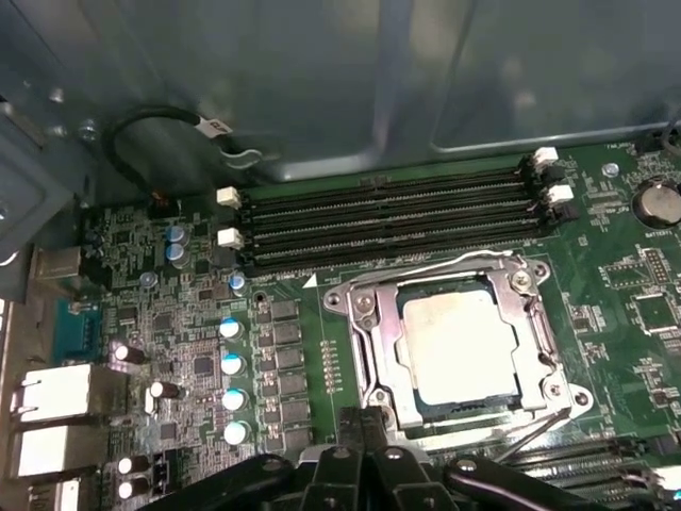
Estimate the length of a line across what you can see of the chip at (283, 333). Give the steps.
True size ≈ 1.1 cm
Endpoints: (273, 333), (300, 333)
Size in the image = 300 - 273 = 27 px
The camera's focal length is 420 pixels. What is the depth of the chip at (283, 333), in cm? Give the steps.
Depth = focal length * true size / size in the image = 420 * 1.1 / 27 = 17.1 cm
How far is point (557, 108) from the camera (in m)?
0.188
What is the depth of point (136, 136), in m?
0.163
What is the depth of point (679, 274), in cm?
19.0
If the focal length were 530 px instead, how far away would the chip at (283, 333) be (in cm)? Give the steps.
Depth = focal length * true size / size in the image = 530 * 1.1 / 27 = 21.6 cm
